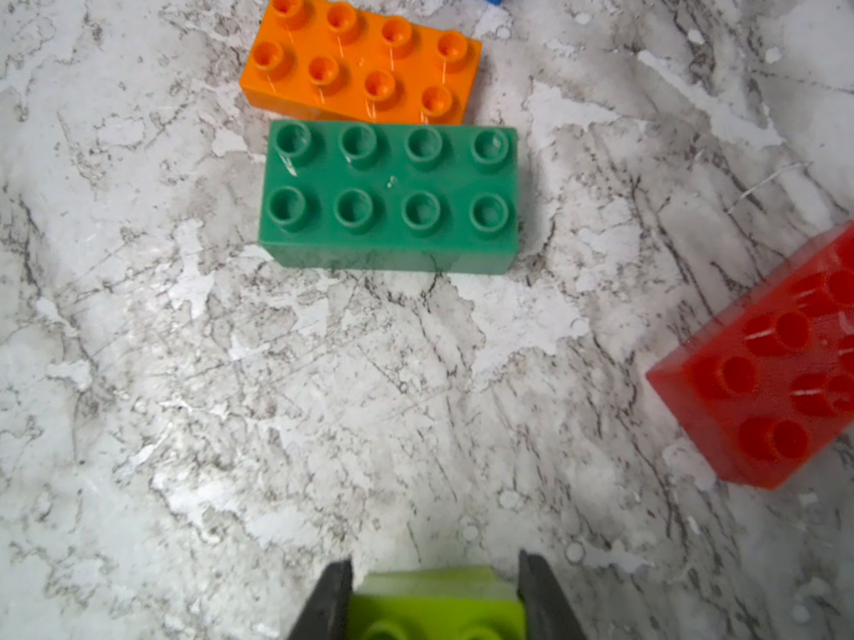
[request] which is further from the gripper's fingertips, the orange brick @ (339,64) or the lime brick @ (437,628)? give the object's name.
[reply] the orange brick
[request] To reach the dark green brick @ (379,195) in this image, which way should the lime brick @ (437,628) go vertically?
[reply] up
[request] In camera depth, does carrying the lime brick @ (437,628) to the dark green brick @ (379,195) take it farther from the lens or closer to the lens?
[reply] farther
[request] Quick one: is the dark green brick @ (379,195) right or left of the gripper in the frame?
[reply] left
